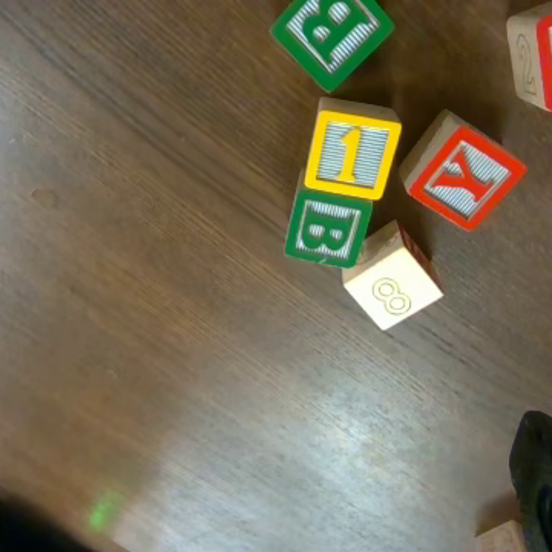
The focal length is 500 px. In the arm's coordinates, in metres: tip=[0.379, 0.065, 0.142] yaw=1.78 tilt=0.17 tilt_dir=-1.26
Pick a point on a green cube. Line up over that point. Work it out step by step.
Green cube: at (330, 216)
Where the gripper would land: (284, 224)
Error right in the picture ≈ 0.017 m
Error up in the picture ≈ 0.005 m
Picture right, in the arm's axes = (cos(yaw), sin(yaw)) = (cos(1.78), sin(1.78)) = (-0.208, 0.978)
Picture up, in the arm's axes = (-sin(yaw), cos(yaw)) = (-0.978, -0.208)
Move = error right × picture right + error up × picture up = 0.017 × (-0.208, 0.978) + 0.005 × (-0.978, -0.208) = (-0.008, 0.016) m
Target = tip + move = (0.379, 0.065) + (-0.008, 0.016) = (0.371, 0.081) m
Distance to move = √((-0.008)² + 0.016²) = 0.018 m
Already lined up (within 0.02 m)? 0.018 < 0.02, so yes
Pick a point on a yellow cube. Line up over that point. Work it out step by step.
Yellow cube: at (356, 128)
Where the gripper would land: (284, 224)
Error right in the picture ≈ 0.024 m
Error up in the picture ≈ 0.040 m
Picture right, in the arm's axes = (cos(yaw), sin(yaw)) = (cos(1.78), sin(1.78)) = (-0.208, 0.978)
Picture up, in the arm's axes = (-sin(yaw), cos(yaw)) = (-0.978, -0.208)
Move = error right × picture right + error up × picture up = 0.024 × (-0.208, 0.978) + 0.040 × (-0.978, -0.208) = (-0.044, 0.015) m
Target = tip + move = (0.379, 0.065) + (-0.044, 0.015) = (0.335, 0.080) m
Distance to move = √((-0.044)² + 0.015²) = 0.046 m
Already lined up (within 0.02 m)? 0.046 ≥ 0.02, so no
